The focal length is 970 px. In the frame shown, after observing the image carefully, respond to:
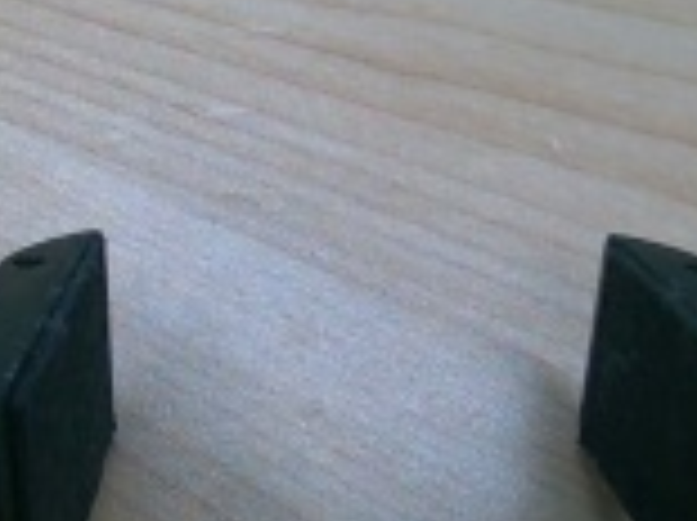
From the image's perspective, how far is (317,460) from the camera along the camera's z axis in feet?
0.342

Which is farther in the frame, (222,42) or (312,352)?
(222,42)

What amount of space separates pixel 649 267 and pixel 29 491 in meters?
0.055

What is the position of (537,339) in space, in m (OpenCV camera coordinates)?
(0.021, 0.009, 0.114)

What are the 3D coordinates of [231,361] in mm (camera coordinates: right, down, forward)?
(-13, 12, 109)

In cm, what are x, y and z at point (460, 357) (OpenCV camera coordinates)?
(1.3, 1.1, 11.2)

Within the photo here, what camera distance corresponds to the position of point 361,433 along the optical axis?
4.18 inches

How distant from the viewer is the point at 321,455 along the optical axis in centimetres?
10.5

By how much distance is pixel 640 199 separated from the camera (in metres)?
0.125

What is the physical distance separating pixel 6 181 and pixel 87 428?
0.049 metres

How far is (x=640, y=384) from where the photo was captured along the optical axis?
8.5 centimetres

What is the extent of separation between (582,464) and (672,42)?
0.213 feet

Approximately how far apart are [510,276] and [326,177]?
0.026m

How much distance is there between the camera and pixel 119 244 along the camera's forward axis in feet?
0.380

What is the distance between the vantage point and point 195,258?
0.116 metres

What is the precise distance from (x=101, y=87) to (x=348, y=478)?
0.203ft

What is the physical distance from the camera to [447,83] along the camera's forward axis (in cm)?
13.3

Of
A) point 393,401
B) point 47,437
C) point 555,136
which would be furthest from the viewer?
point 555,136

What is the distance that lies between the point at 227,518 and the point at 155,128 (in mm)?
52

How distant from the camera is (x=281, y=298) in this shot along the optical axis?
11.4 cm

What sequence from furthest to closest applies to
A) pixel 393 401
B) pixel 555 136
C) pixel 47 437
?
pixel 555 136
pixel 393 401
pixel 47 437

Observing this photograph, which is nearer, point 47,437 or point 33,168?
point 47,437
